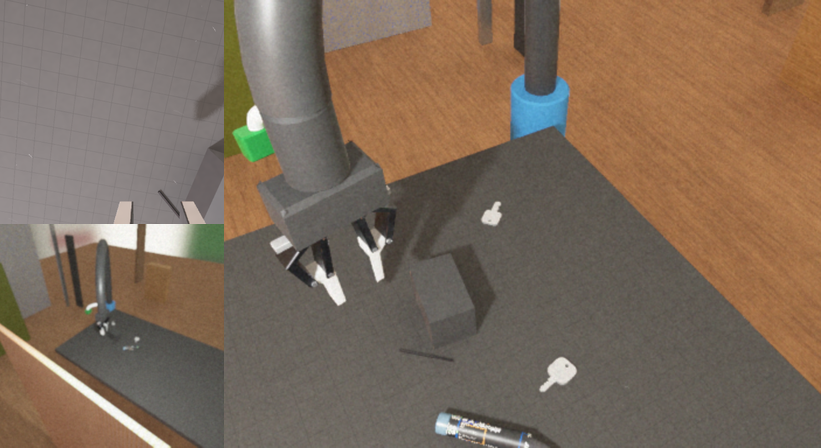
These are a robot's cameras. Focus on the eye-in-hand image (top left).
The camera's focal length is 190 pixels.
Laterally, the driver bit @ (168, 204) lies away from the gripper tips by 2.1 cm to the right.
